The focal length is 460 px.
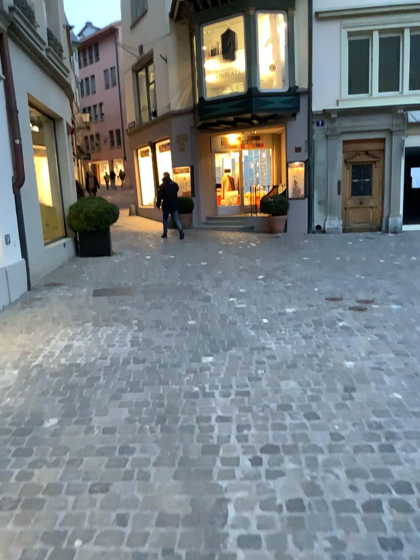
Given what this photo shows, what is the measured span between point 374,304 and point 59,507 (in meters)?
3.88

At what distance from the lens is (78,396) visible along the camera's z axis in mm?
2916

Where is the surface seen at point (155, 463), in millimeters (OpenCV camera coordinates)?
(-255, 901, 2201)

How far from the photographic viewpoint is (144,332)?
4.15 m

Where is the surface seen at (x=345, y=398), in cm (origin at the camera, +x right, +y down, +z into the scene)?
(83, 75, 281)

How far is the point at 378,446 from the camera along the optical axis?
229 cm

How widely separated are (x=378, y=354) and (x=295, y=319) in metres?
1.07

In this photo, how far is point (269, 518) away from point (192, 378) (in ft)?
4.62

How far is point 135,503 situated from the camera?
6.33ft

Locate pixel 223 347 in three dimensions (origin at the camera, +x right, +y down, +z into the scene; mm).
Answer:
(113, 596, 3740)

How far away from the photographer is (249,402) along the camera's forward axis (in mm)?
2789

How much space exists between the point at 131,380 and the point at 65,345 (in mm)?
987

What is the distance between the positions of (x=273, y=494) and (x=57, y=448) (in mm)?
1107

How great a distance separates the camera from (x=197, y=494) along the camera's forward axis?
77.9 inches

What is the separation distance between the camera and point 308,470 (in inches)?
83.3

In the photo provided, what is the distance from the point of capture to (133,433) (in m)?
2.47

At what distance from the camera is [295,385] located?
3014mm

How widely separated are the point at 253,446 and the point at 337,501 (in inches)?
20.4
